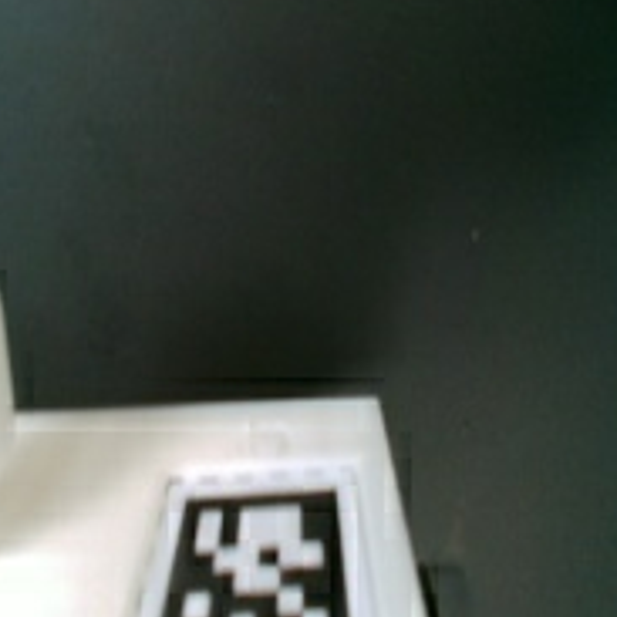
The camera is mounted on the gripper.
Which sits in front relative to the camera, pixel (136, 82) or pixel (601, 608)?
That's pixel (136, 82).
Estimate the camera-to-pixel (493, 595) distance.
I'd estimate 11.6 centimetres.
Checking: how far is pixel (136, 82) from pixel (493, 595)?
Estimated: 9.4 centimetres.
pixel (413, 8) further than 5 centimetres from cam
Yes.
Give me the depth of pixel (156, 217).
Approximately 9.9 centimetres.
